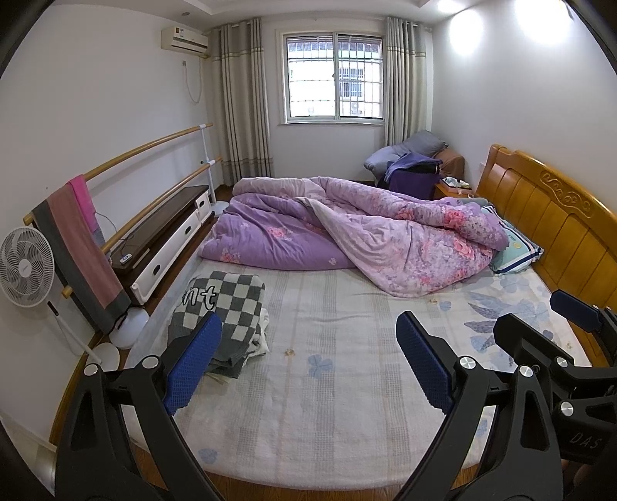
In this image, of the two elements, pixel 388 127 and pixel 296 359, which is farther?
pixel 388 127

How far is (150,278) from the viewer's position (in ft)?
4.978

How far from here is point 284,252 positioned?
1.114 m

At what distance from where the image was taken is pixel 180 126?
7.475ft

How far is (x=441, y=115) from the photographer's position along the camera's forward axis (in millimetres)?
2439

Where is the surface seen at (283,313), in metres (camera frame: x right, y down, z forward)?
(-0.096, 0.255, 0.893)

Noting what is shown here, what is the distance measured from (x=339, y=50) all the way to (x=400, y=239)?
3108 mm

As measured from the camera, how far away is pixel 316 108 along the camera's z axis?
3011 mm

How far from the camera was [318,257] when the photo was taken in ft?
3.593

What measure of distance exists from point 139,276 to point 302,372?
4.606 ft

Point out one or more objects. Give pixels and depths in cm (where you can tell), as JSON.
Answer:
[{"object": "fan", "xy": [25, 266]}, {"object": "wooden headboard", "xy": [540, 216]}, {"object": "grey-and-white checked garment", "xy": [224, 305], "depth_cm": 68.3}, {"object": "low cabinet", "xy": [166, 239], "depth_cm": 175.9}, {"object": "crumpled purple floral duvet", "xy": [347, 231], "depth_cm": 110.2}, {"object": "pillow", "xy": [517, 247]}]

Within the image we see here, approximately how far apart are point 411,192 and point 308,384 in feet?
7.112

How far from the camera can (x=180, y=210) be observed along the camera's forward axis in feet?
6.590

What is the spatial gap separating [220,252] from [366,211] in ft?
2.882

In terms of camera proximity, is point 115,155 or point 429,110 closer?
point 115,155

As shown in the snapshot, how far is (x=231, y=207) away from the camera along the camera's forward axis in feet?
4.654

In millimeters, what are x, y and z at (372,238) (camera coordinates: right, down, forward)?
(303, -44, 1082)

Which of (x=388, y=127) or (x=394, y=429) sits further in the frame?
(x=388, y=127)
